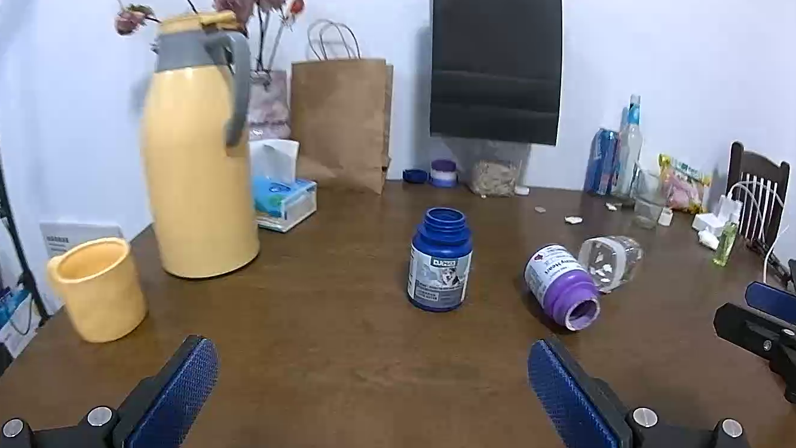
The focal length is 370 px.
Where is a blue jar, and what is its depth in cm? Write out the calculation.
Location: (441, 248)
Opposite edges: (436, 311), (445, 207)
Span in the image = sqrt((445 - 436)^2 + (311 - 207)^2) = 104 px
Real span: about 10.8 cm
Distance = focal length * real span / span in the image = 370 * 10.8 / 104 = 38.4 cm
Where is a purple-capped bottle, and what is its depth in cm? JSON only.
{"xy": [565, 289], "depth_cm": 32.9}
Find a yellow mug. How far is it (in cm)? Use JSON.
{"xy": [97, 278], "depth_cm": 27.3}
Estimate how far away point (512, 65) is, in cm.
59.4
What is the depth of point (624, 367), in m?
0.288
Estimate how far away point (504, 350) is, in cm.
32.6
